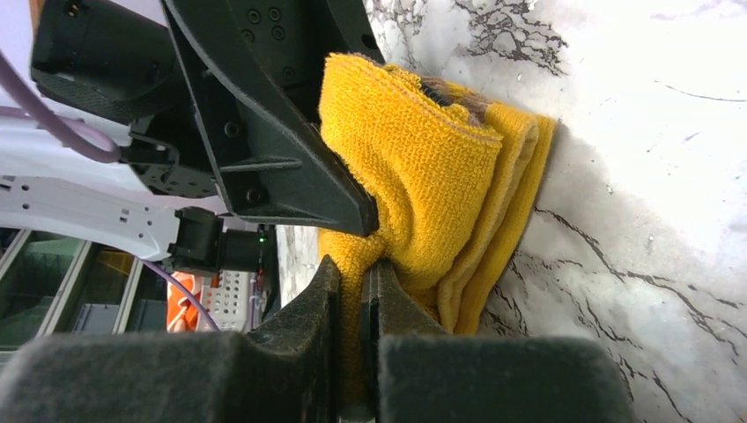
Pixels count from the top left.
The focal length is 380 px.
the yellow towel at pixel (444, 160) lateral displacement from the jaws = 2.6 centimeters to the right.
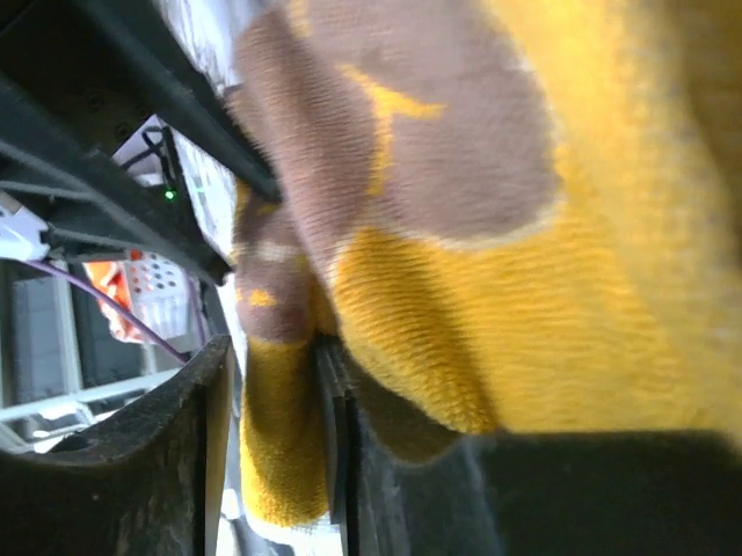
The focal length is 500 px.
the yellow towel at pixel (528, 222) lateral displacement from the jaws = 3.8 centimeters to the right.
